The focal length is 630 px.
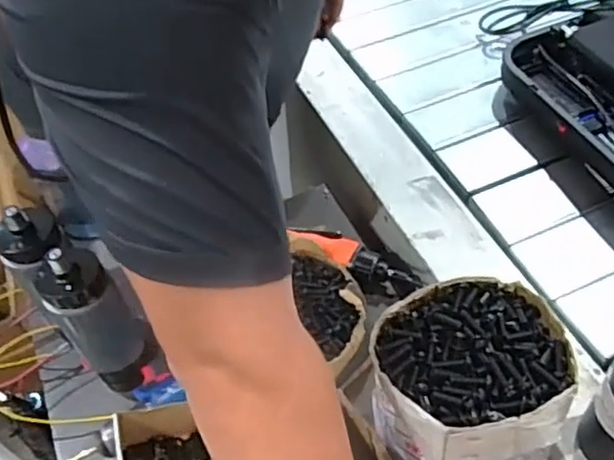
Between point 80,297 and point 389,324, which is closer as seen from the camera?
point 389,324

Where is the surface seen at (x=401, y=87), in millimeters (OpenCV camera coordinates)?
(166, -248, 1106)

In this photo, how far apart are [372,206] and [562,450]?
0.432 meters

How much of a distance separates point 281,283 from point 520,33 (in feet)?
2.715

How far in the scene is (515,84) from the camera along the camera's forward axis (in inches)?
38.25

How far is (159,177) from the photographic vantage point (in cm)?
36.5

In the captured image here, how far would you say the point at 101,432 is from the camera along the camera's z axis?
0.736 m

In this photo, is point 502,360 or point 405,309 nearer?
point 502,360

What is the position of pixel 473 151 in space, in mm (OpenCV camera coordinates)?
(255, -119, 958)

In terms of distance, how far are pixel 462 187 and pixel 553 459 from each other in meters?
0.398

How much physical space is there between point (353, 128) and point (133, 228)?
2.194ft

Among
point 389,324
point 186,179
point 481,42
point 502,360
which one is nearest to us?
point 186,179

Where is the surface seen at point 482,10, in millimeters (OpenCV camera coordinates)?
(325, -405, 1171)

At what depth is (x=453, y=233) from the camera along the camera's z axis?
0.842 meters

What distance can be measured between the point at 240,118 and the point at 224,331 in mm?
129

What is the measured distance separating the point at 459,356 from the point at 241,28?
31.4cm

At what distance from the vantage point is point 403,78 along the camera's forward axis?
1119mm

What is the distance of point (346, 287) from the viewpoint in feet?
2.638

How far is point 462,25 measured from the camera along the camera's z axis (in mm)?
1171

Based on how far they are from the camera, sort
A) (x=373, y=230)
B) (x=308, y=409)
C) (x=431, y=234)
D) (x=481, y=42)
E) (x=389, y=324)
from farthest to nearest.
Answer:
(x=481, y=42) > (x=373, y=230) > (x=431, y=234) > (x=389, y=324) > (x=308, y=409)

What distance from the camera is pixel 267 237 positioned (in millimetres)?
398

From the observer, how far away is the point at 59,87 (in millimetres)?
357

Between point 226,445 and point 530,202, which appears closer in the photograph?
point 226,445
